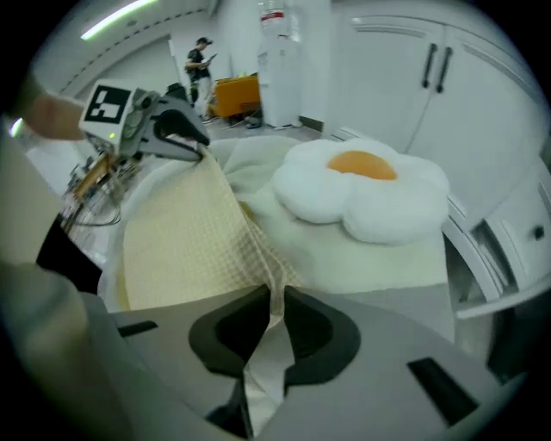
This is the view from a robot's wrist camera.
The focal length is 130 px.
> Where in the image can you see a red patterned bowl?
Not visible
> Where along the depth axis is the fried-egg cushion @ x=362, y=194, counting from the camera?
15.4 centimetres
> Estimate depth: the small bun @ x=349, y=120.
No small bun in view
